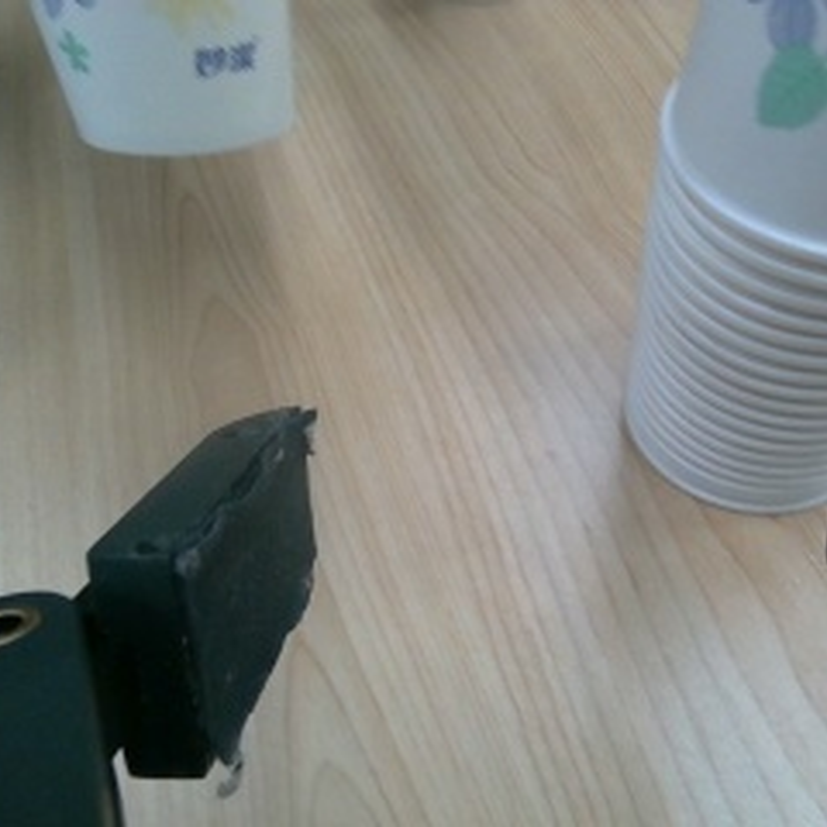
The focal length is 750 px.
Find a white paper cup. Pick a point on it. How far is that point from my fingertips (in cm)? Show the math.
Where the fingertips would meet: at (571, 456), depth ≈ 11.2 cm
White paper cup: at (170, 63), depth ≈ 16.0 cm
Forward = object depth − fingertip depth = 16.0 − 11.2 = 4.8 cm
Right of the fingertips ≈ -8.2 cm
Down from the fingertips ≈ -8.2 cm
Total distance = √(forward² + right² + down²) = √(4.8² + (-8.2)² + (-8.2)²) = 12.6 cm
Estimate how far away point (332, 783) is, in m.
0.170
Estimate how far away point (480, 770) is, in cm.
17.0
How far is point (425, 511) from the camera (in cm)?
20.7
